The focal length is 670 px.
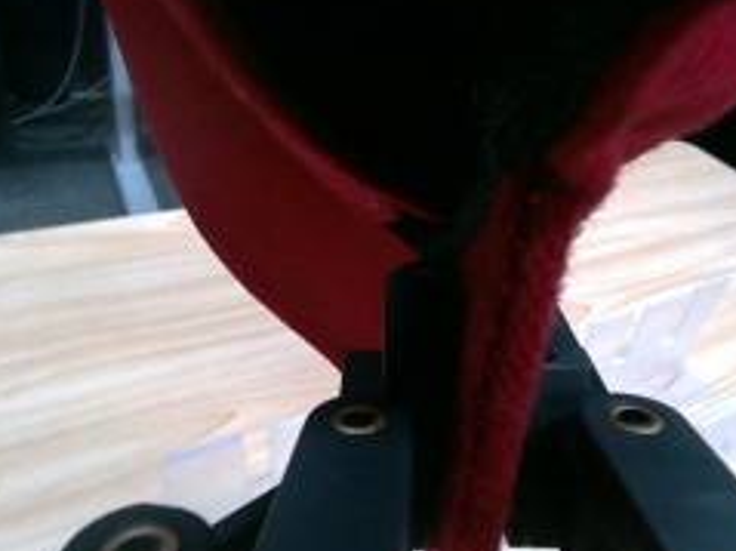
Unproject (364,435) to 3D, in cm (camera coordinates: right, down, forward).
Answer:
(0.0, 1.7, 7.3)

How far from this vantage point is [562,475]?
0.268 feet

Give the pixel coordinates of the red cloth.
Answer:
[355,217]

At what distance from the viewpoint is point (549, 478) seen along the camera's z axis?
0.082 metres

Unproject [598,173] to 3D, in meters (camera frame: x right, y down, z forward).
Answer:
(0.021, -0.009, 0.060)

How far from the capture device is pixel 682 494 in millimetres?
62

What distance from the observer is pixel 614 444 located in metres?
0.071

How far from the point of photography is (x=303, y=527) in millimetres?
59

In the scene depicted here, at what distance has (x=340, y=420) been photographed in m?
0.077

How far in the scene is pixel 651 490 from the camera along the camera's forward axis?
0.206 feet

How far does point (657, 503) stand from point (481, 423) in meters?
0.019

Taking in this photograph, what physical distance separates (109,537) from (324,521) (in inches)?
0.76

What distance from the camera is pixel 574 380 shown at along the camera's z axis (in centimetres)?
8.0
